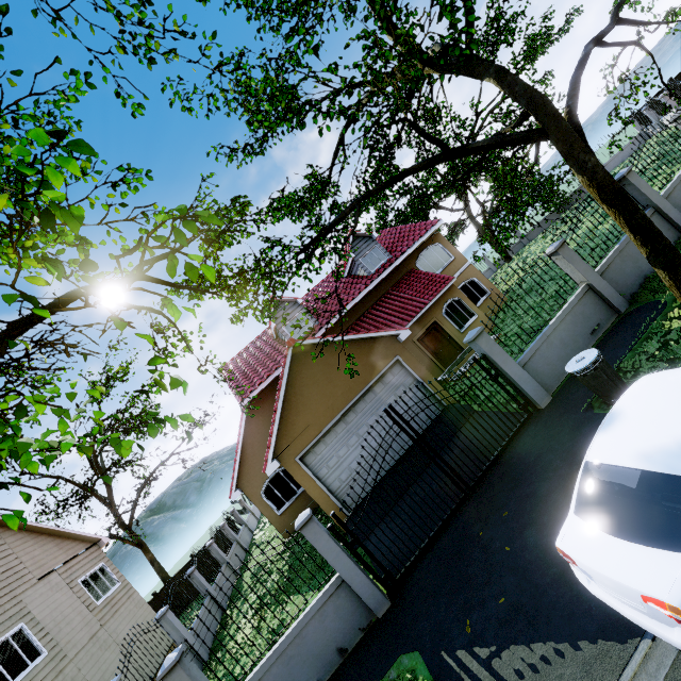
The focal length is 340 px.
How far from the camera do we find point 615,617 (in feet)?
12.8

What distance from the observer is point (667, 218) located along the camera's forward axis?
10156 mm

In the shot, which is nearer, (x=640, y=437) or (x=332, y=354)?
(x=640, y=437)

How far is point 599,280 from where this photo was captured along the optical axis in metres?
9.30

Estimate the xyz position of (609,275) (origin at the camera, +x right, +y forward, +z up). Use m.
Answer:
(7.52, 9.53, 1.83)

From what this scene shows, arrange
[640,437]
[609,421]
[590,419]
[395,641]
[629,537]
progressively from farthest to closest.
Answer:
[590,419], [395,641], [609,421], [640,437], [629,537]

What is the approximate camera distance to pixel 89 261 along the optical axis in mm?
2182

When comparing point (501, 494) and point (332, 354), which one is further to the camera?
point (332, 354)

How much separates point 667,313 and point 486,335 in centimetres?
380

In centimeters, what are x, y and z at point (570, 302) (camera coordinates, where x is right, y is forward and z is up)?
(620, 916, 102)

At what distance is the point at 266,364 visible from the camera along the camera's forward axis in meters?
18.5

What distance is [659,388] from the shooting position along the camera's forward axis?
13.2 ft

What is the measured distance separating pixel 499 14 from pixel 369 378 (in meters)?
30.6

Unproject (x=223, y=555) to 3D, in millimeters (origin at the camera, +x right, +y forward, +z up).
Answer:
(-6341, 18531, -11727)

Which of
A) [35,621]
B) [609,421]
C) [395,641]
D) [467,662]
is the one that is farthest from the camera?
[35,621]

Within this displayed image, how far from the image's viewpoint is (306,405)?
1187 cm

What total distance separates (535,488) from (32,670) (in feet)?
53.4

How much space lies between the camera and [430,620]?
579 cm

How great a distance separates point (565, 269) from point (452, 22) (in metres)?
7.03

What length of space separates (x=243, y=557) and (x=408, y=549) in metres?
16.9

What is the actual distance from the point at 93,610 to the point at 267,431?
9.89 m

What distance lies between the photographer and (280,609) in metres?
10.6

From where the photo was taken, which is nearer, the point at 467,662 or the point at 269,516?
the point at 467,662
